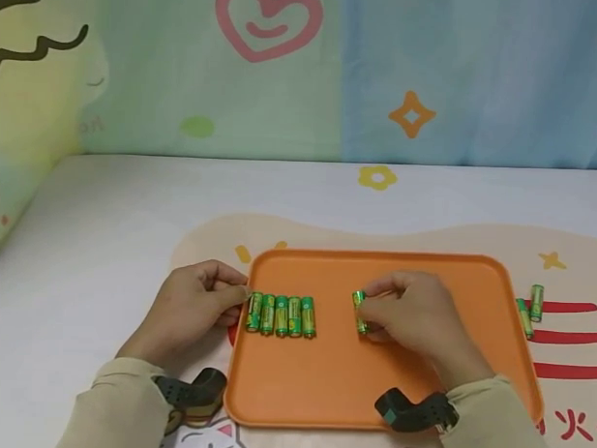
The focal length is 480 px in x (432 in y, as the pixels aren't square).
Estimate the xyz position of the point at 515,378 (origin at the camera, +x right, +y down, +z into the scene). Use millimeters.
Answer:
(215, 171, 464)

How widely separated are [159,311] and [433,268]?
301 mm

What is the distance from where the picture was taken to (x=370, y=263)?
574mm

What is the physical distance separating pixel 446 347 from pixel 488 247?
0.236 meters

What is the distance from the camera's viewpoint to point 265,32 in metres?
0.556

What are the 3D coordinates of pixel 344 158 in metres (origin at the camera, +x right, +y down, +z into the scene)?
(0.068, -0.109, 0.702)

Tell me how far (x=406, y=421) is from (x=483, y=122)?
0.438 metres

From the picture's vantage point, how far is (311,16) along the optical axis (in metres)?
0.540

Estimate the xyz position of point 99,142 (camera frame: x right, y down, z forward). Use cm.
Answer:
(-28.7, -13.5, 73.1)

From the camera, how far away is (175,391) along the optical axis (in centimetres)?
44.3

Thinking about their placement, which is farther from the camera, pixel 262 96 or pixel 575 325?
pixel 262 96

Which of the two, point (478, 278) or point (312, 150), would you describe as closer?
point (478, 278)

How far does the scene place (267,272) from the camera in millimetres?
569

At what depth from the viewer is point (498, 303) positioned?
51.9 cm

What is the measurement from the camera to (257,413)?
18.44 inches

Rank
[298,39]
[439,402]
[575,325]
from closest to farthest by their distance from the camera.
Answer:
[439,402] → [575,325] → [298,39]

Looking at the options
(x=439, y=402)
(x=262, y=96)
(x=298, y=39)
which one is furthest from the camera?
(x=262, y=96)

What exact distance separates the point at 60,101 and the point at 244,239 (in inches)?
11.60

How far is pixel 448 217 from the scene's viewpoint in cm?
62.4

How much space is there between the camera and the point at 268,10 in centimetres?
53.3

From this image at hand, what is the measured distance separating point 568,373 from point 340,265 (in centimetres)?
27.1

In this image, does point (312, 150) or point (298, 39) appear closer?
point (298, 39)

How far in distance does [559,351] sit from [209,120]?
54.1cm
